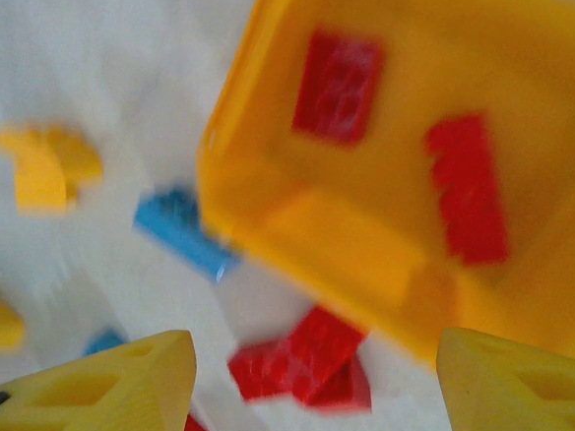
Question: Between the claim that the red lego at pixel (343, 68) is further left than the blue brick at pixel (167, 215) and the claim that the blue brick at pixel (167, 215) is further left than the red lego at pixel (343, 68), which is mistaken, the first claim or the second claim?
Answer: the first claim

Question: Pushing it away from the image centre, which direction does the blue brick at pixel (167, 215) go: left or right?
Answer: left

